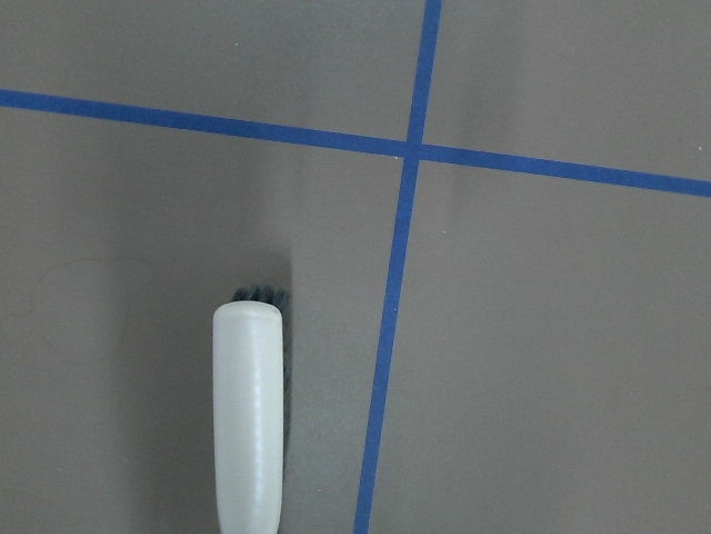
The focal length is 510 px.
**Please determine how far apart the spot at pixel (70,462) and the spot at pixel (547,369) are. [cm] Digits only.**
32.6

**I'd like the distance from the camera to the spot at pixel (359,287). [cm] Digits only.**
33.7

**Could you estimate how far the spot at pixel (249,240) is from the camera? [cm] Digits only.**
32.9

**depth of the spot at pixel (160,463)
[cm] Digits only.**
34.4

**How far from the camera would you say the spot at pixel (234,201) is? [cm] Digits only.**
32.6

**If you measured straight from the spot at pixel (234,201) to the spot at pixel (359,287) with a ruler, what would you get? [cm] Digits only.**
9.7

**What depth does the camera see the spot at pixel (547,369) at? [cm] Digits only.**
35.0

